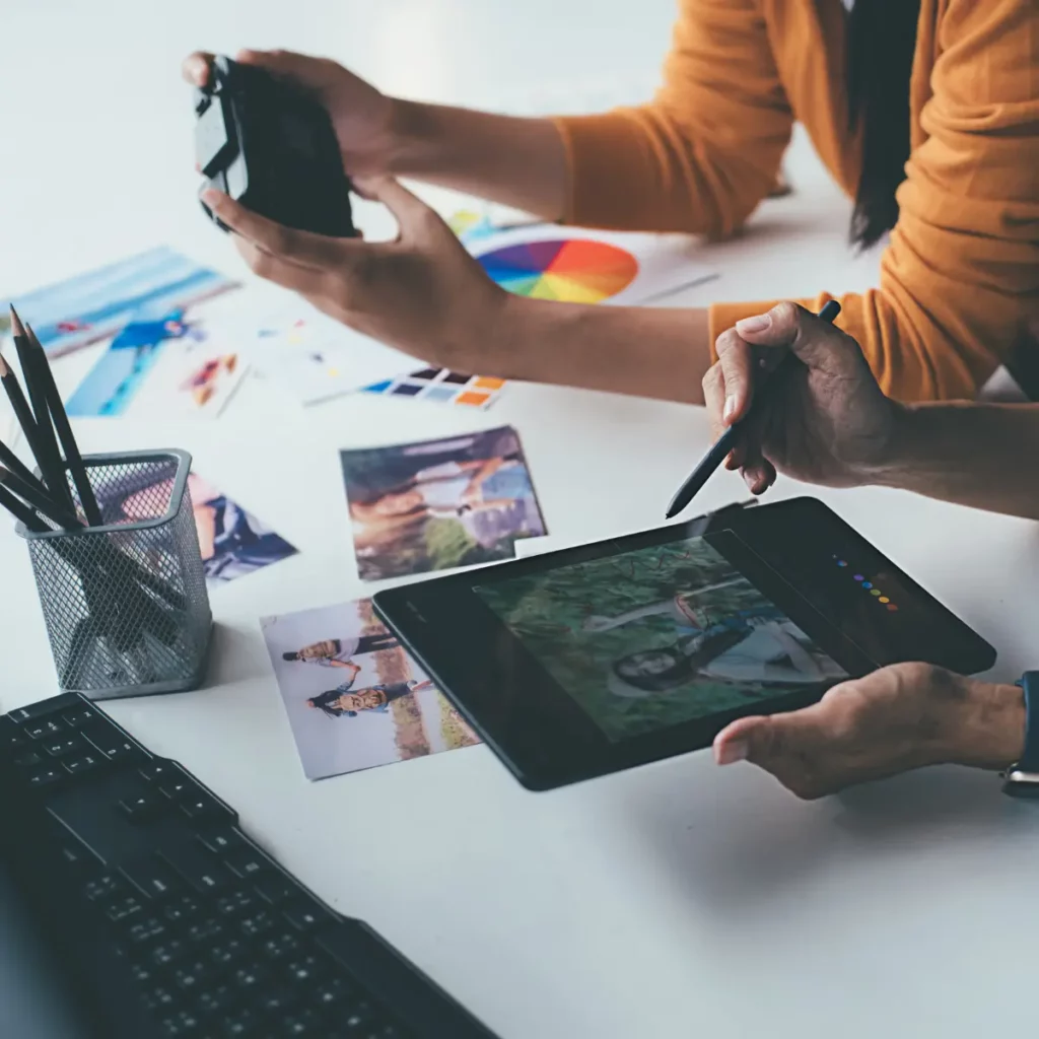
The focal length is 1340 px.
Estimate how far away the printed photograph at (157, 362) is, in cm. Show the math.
Edge pixels: (86, 375), (246, 375)
Actual span ≈ 13.1 cm
Span in the image = 246 - 86 = 160 px
Depth = focal length × actual span / span in the image = 1340 × 13.1 / 160 = 109.7 cm
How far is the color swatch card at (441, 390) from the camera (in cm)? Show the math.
Edge pixels: (365, 387), (491, 404)
Actual span ≈ 10.1 cm
Span in the image = √((491 - 365)² + (404 - 387)²) = 127 px
Depth = focal length × actual span / span in the image = 1340 × 10.1 / 127 = 106.6 cm
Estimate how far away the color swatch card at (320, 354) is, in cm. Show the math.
Edge pixels: (242, 326), (420, 367)
Actual span ≈ 15.2 cm
Span in the image = √((420 - 242)² + (367 - 326)²) = 183 px
Depth = focal length × actual span / span in the image = 1340 × 15.2 / 183 = 111.3 cm
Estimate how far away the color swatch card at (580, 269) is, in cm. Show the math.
Edge pixels: (476, 242), (718, 277)
Actual span ≈ 22.8 cm
Span in the image = √((718 - 476)² + (277 - 242)²) = 245 px
Depth = focal length × actual span / span in the image = 1340 × 22.8 / 245 = 124.7 cm
